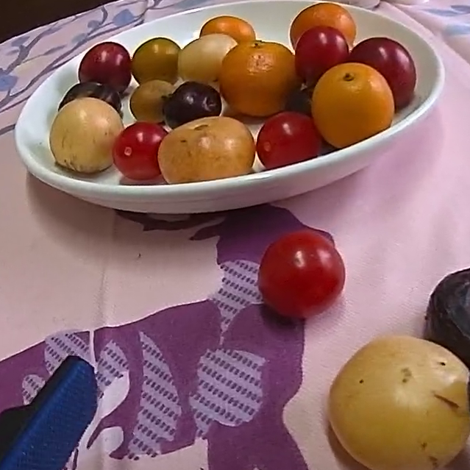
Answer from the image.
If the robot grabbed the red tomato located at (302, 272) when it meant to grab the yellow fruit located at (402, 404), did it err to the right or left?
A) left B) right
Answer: A
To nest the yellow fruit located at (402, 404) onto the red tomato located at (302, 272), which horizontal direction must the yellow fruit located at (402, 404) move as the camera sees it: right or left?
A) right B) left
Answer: B
